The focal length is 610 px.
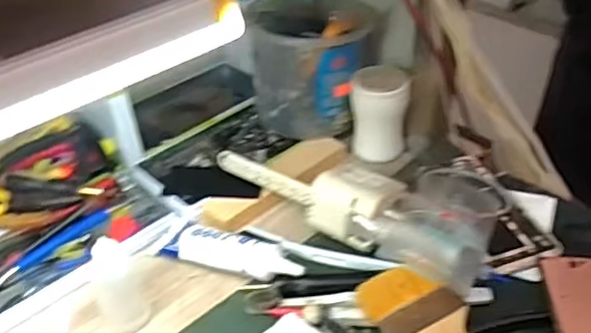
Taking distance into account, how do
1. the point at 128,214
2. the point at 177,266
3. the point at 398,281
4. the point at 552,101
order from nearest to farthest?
the point at 398,281, the point at 177,266, the point at 128,214, the point at 552,101

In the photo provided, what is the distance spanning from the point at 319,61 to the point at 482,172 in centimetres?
19.1

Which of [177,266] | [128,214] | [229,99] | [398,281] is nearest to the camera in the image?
[398,281]

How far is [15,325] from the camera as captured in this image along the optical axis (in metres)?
0.472

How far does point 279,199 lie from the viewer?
0.552 metres

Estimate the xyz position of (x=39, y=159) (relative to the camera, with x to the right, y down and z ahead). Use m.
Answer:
(-0.250, -0.007, 0.606)

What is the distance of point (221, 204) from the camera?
0.541 m

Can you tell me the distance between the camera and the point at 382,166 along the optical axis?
0.613m

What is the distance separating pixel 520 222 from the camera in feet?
1.732

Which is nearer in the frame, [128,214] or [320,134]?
[128,214]

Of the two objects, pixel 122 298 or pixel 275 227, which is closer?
pixel 122 298

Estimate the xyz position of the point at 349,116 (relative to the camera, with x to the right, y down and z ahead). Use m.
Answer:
(0.054, -0.050, 0.610)

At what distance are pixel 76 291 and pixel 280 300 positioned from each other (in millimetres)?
159

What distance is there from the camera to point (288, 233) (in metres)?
0.530

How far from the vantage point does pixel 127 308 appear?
0.457 metres

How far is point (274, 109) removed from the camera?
0.612m

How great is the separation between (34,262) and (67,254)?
0.087ft

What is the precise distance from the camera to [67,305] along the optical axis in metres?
0.481

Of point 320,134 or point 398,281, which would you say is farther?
point 320,134

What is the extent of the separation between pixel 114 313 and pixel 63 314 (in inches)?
2.04

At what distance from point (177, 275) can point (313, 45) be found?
0.768 ft

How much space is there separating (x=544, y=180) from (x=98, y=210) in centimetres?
40.5

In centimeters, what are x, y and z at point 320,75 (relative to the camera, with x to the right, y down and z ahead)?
(2.4, -8.5, 57.4)
